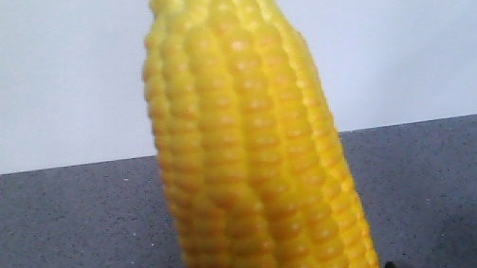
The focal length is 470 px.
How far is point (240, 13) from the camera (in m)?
0.090
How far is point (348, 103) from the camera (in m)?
0.609
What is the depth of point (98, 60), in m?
0.475
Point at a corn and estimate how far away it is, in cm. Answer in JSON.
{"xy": [281, 258], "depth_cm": 9.3}
